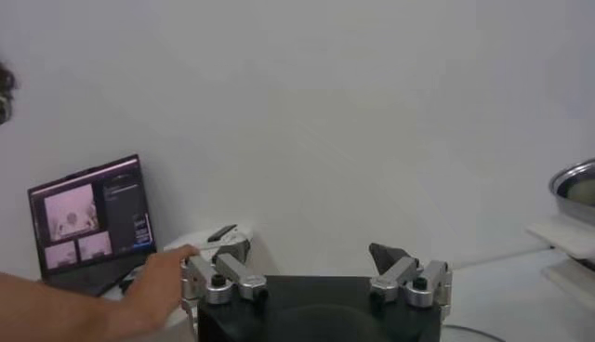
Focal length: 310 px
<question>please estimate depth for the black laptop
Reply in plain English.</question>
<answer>Measured from the camera, the black laptop is 77.7 centimetres away.</answer>
